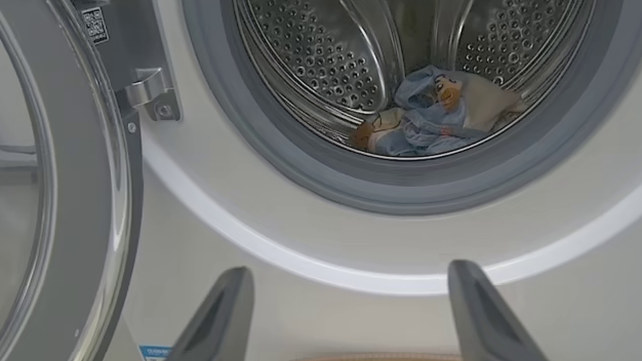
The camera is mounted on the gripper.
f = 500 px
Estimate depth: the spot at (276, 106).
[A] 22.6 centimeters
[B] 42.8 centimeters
B
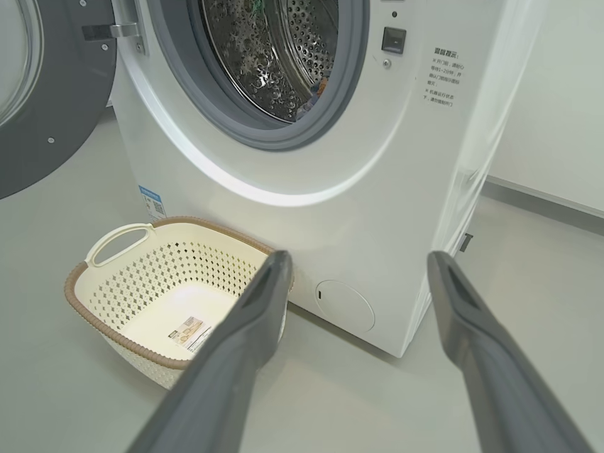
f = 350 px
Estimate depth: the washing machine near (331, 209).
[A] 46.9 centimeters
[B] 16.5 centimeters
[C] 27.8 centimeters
A
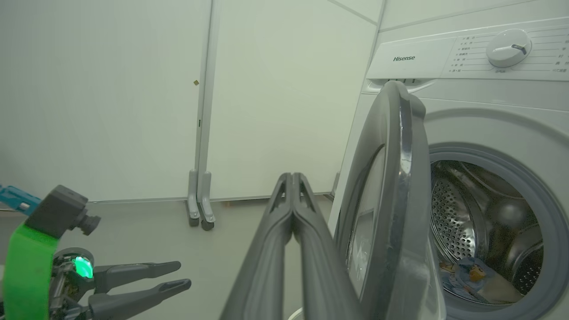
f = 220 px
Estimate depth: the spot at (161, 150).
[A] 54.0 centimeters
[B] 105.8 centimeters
B
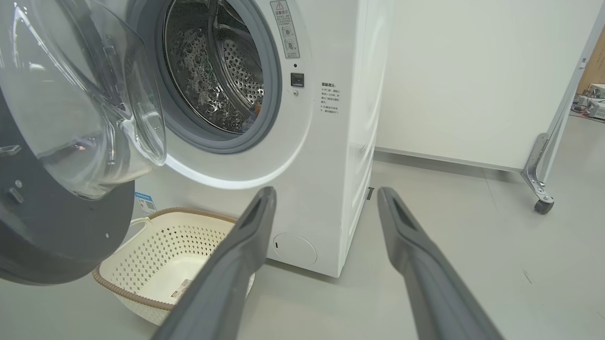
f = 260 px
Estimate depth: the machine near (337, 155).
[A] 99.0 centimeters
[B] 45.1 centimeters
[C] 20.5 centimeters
B
